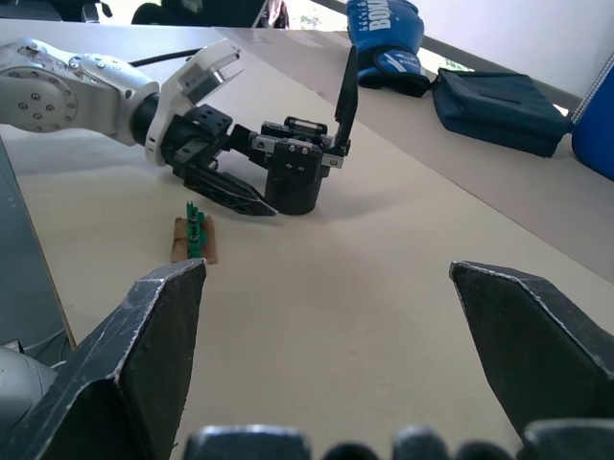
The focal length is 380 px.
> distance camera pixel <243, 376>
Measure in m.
0.198 m
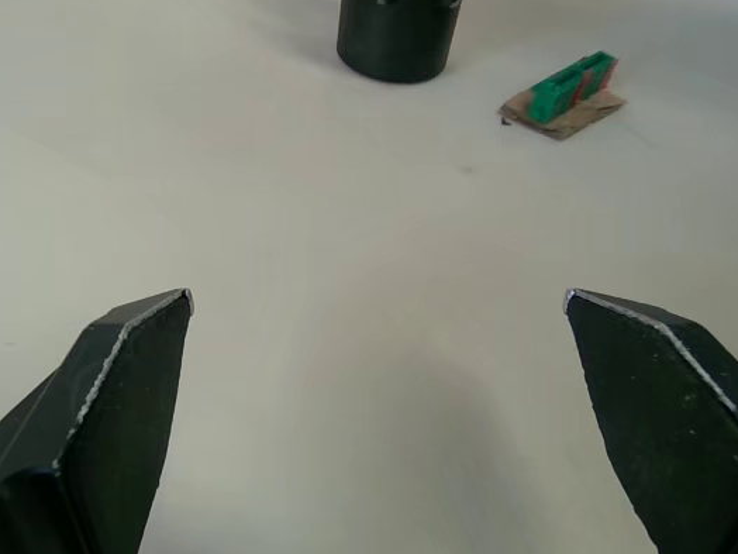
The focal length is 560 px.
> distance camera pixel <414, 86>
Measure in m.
0.221 m
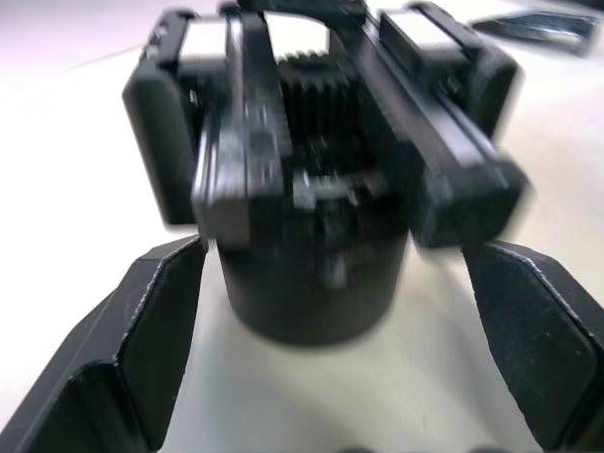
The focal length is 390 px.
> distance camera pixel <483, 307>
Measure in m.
0.088 m
